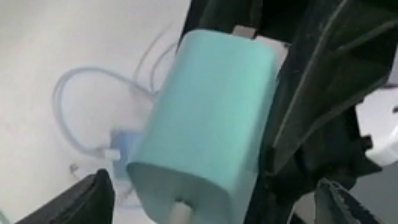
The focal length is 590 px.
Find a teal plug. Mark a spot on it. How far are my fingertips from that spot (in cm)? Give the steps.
Where the fingertips would meet: at (213, 191), depth ~ 14.9 cm
Teal plug: at (206, 133), depth ~ 14.3 cm
Ahead = object depth - fingertip depth = 14.3 - 14.9 = -0.6 cm
Right of the fingertips ~ -0.1 cm
Down from the fingertips ~ -1.5 cm
Straight-line distance = sqrt(ahead**2 + right**2 + down**2) = sqrt((-0.6)**2 + (-0.1)**2 + (-1.5)**2) = 1.6 cm
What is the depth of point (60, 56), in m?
0.555
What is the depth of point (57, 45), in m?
0.557
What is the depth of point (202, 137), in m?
0.142
